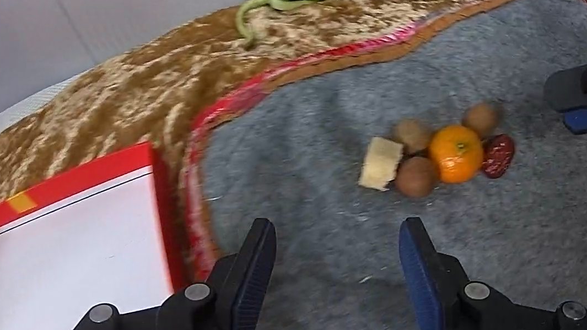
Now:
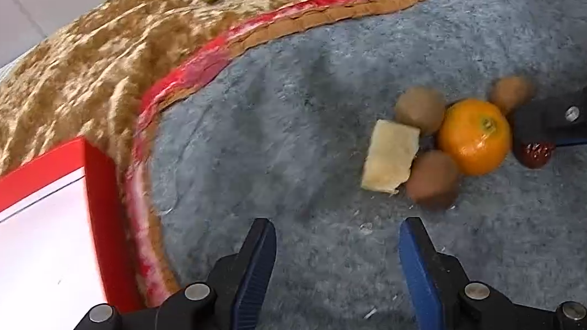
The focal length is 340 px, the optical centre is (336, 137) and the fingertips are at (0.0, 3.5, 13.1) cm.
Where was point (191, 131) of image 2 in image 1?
[236, 143]
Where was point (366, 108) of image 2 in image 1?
[366, 131]
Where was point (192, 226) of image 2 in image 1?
[235, 209]
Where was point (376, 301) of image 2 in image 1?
[370, 270]
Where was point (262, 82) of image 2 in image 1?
[290, 111]
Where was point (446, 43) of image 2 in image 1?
[428, 83]
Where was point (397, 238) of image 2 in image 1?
[392, 229]
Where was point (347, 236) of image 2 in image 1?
[349, 222]
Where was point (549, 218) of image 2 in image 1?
[508, 215]
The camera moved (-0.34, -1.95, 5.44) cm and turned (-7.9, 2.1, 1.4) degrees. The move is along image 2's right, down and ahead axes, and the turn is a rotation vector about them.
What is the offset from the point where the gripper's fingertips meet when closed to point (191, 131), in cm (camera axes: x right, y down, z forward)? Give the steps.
Match in image 1: (236, 143)
Lens distortion: small
Without the rotation = (236, 143) rotated by (7.9, -2.1, -1.4) degrees = (221, 98)
Parallax in y = 98 - 131 = -33 px
Pixels from centre = 98 - 137 = -39 px
Depth = (focal length · move down - pixels from centre · move ahead) / parallax = (340 · (-1.95) - (-39) · 5.44) / (-33) = (-663 - (-212.16)) / (-33) = -450.84 / (-33) = 13.7 cm
Right of the camera ≈ -6.2 cm
Down from the camera ≈ -0.2 cm
Offset = (right, down, depth) - fingertips = (-6.2, -0.2, 13.7) - (0.0, 3.5, 13.1) = (-6.2, -3.7, 0.6) cm
Between the fingers? no
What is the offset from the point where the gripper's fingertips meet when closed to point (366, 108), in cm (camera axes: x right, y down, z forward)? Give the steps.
Match in image 1: (366, 131)
Lens distortion: small
Without the rotation = (366, 131) rotated by (7.9, -2.1, -1.4) degrees = (353, 83)
Parallax in y = 83 - 108 = -25 px
Pixels from centre = 83 - 137 = -54 px
Depth = (focal length · move down - pixels from centre · move ahead) / parallax = (340 · (-1.95) - (-54) · 5.44) / (-25) = (-663 - (-293.76)) / (-25) = -369.24 / (-25) = 14.8 cm
Right of the camera = (x - centre x) · depth / focal length = (366 - 336) · 14.8 / 340 = 1.3 cm
Down from the camera = (y - centre y) · depth / focal length = (108 - 137) · 14.8 / 340 = -1.3 cm
Offset = (right, down, depth) - fingertips = (1.3, -1.3, 14.8) - (0.0, 3.5, 13.1) = (1.3, -4.8, 1.7) cm
Between the fingers? no
